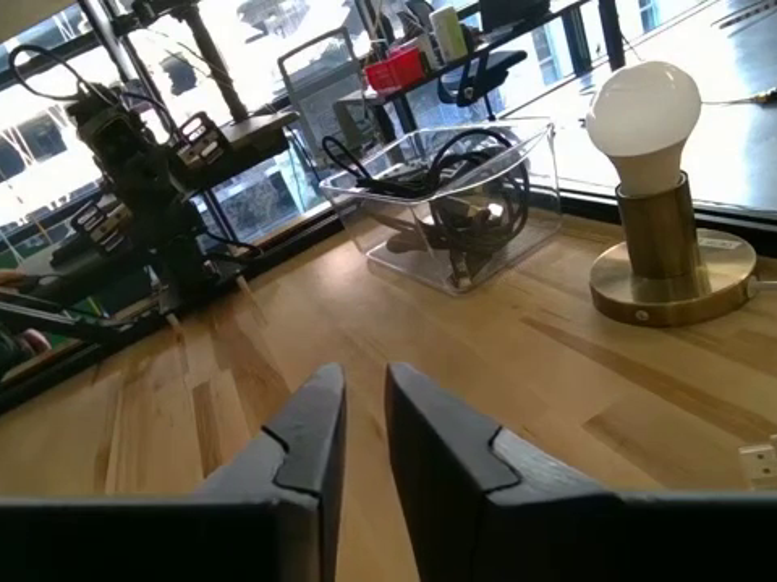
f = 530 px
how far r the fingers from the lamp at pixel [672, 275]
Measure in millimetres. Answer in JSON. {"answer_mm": 317}
